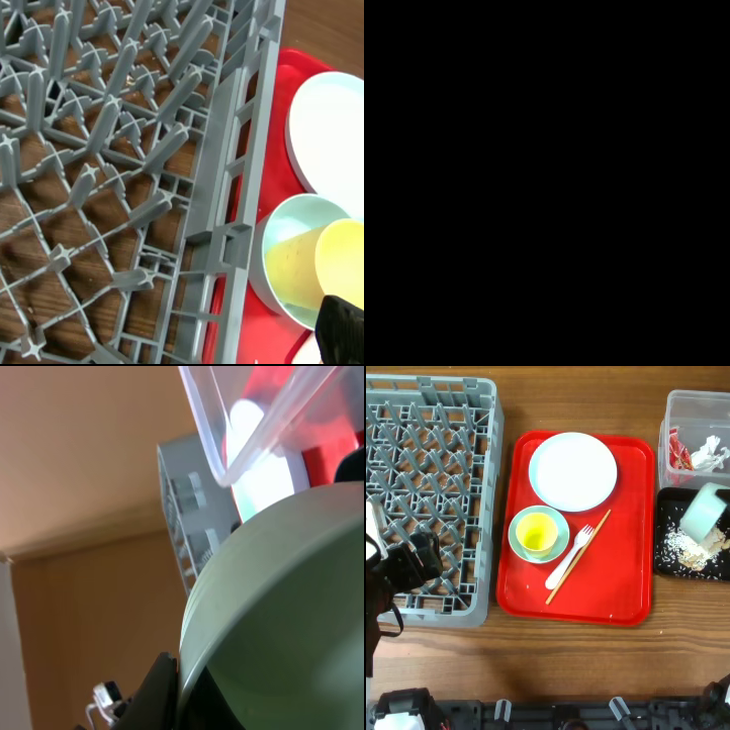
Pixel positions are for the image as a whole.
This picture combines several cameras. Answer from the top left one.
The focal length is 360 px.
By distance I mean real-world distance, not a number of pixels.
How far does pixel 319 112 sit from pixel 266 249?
0.190m

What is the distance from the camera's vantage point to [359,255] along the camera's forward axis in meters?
0.299

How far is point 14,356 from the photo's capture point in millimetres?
244

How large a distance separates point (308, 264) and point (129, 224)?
140 millimetres

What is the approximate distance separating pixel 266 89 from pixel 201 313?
173 millimetres

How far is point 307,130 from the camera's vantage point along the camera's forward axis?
416 mm

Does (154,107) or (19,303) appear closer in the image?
(19,303)

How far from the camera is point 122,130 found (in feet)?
1.018

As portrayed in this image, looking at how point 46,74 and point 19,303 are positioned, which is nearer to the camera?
point 19,303

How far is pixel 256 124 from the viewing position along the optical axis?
0.272 meters

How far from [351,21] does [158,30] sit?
0.321m

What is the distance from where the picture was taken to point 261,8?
13.76 inches

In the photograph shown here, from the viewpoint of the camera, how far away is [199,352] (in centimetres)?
23.8

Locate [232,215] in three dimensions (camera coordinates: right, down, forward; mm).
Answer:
(40, 27, 295)

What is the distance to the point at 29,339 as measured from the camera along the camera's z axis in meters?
0.237

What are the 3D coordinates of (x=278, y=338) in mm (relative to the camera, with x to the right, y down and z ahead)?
(88, 144, 336)

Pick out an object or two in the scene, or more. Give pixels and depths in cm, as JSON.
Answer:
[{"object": "rack", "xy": [11, 154], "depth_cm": 20.6}]

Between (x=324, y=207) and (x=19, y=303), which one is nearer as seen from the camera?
(x=19, y=303)
